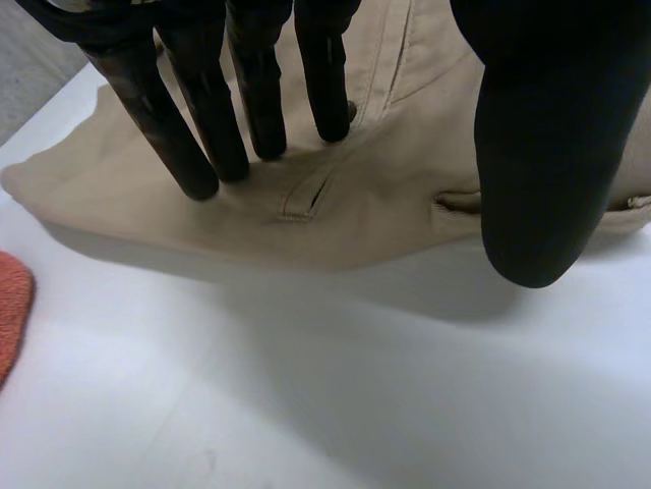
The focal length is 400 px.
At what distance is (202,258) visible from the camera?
20.1 cm

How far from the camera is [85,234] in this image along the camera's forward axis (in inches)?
9.38

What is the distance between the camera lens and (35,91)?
0.534 meters

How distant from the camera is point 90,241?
0.766ft

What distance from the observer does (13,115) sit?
1.707ft

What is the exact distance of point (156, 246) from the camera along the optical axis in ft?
0.701

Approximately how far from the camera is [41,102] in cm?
54.1

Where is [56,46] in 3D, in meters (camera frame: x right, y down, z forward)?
(-0.371, -0.277, 0.544)

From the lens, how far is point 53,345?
0.193 meters

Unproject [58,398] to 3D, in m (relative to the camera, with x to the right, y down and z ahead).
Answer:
(-0.118, 0.067, 0.174)

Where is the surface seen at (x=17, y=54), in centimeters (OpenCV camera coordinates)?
(-39.9, -25.0, 51.3)

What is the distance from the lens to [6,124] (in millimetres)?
516
